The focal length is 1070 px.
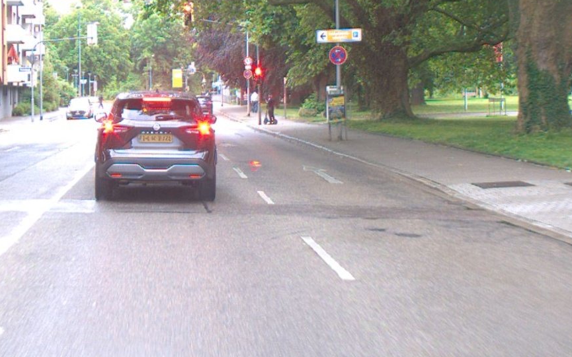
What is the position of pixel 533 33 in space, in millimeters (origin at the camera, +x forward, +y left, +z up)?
(28979, -6574, 3717)

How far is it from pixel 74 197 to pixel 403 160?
11.0 metres

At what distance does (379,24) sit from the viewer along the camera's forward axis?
47.3m

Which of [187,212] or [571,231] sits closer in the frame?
[571,231]

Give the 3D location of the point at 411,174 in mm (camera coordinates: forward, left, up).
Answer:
(21776, -2498, 88)

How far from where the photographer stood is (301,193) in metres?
17.8

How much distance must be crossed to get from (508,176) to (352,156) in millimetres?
8376

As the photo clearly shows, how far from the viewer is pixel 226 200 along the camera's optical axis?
16380 mm

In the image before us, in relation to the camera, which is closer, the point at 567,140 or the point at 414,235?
the point at 414,235

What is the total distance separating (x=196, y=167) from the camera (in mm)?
15074

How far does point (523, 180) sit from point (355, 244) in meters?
8.38

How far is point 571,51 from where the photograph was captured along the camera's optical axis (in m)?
29.1

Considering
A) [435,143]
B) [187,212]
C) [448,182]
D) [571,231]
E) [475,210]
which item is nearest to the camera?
[571,231]

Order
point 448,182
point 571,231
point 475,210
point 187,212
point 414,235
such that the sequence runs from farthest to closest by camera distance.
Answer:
point 448,182
point 475,210
point 187,212
point 571,231
point 414,235

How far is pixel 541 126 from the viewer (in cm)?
2896

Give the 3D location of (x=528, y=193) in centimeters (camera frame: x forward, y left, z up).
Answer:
(1767, -388, -21)

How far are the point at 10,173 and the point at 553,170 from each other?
10.9 m

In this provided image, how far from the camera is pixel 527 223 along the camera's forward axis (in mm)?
14549

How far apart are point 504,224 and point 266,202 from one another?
11.3 feet

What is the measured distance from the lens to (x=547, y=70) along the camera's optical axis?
2915cm

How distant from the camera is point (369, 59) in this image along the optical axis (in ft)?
155

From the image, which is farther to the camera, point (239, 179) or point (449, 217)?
point (239, 179)

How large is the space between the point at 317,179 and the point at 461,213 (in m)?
5.56
